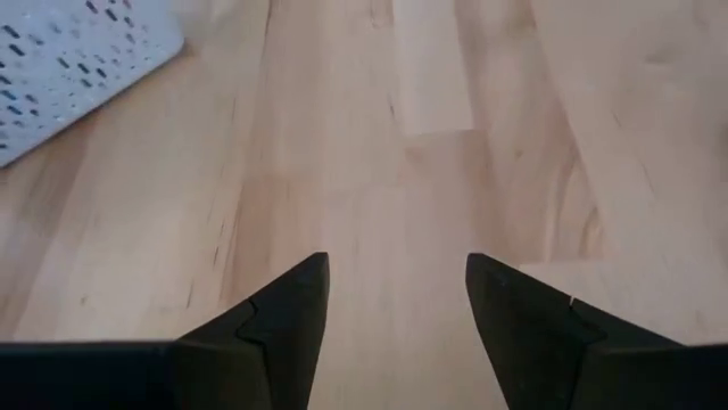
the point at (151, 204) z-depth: 0.211 m
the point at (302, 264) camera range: 0.097 m
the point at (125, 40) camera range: 0.223 m
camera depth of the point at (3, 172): 0.233 m
